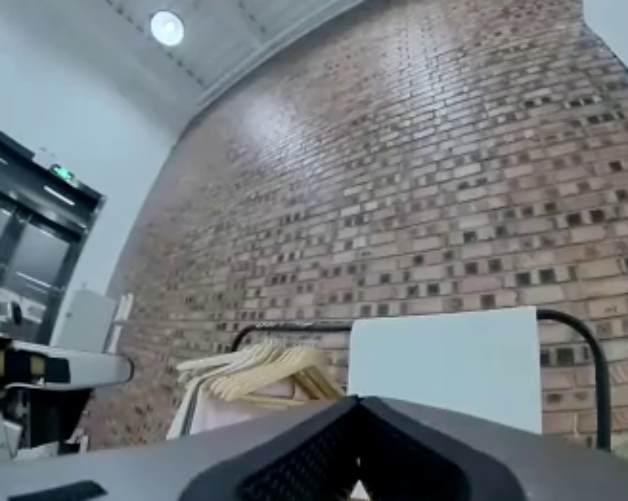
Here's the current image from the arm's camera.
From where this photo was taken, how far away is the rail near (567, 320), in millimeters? 401 millimeters.
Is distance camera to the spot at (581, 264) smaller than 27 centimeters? No.
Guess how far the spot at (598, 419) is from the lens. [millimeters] 299 millimeters.
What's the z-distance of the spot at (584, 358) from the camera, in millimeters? 537 millimeters.
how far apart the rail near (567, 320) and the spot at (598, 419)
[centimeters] 18.9 centimeters.
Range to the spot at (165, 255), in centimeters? 267.5 centimeters.
